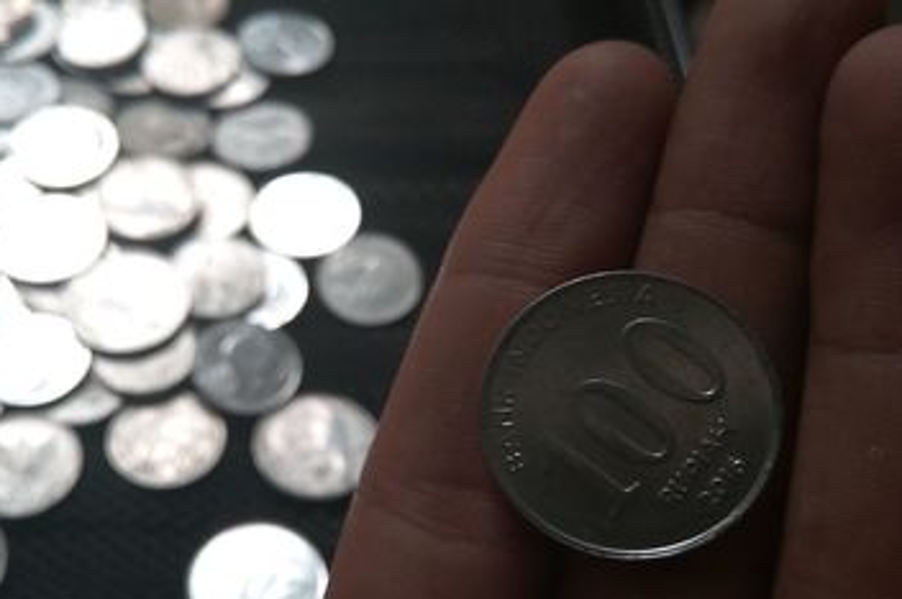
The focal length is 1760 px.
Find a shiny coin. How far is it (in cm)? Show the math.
Pixel: (631, 415)
Edges: (485, 375), (775, 459)
Span in the image = sqrt((775 - 485)^2 + (459 - 375)^2) = 302 px
Physical span: about 2.3 cm
Depth = focal length * physical span / span in the image = 1760 * 2.3 / 302 = 13.4 cm
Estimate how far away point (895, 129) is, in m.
0.13
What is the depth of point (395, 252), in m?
0.18
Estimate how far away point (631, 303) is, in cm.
13.7
